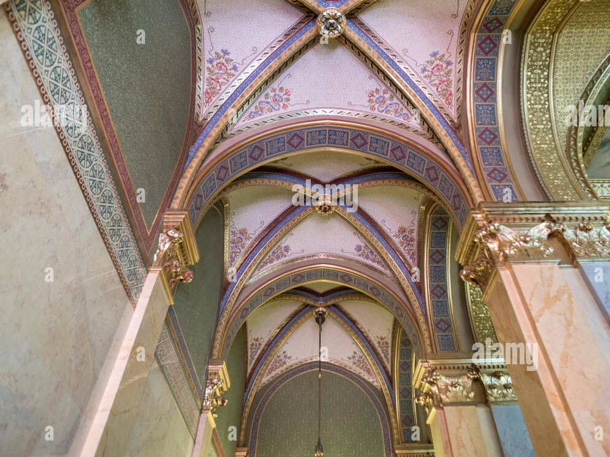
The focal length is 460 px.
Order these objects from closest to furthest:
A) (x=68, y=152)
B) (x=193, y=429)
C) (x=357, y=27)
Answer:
(x=68, y=152)
(x=357, y=27)
(x=193, y=429)

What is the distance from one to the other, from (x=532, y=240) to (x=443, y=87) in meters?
2.67

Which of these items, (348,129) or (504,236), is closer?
(504,236)

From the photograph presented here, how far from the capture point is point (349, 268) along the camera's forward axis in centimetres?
966

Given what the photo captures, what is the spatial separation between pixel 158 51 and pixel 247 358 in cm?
876

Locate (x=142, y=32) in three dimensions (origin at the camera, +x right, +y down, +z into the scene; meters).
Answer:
(-1.71, -2.07, 4.97)

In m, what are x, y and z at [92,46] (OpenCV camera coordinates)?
(-1.81, -1.56, 4.04)

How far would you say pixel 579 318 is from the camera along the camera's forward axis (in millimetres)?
4140

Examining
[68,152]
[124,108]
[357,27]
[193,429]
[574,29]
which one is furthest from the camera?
[193,429]

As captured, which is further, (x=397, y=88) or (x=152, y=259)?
(x=397, y=88)

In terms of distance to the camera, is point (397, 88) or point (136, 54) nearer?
point (136, 54)

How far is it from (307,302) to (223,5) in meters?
7.30

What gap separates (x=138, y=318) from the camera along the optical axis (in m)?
4.70

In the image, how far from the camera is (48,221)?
11.2ft

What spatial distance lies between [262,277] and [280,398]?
194 inches

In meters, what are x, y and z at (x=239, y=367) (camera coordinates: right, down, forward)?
(-1.62, 3.47, 11.70)

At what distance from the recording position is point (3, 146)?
299cm

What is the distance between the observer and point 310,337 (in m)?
12.7

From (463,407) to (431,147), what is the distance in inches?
162

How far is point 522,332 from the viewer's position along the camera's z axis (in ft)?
13.9

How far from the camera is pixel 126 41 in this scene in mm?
4646

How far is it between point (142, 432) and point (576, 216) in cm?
535

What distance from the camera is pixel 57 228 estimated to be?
352cm
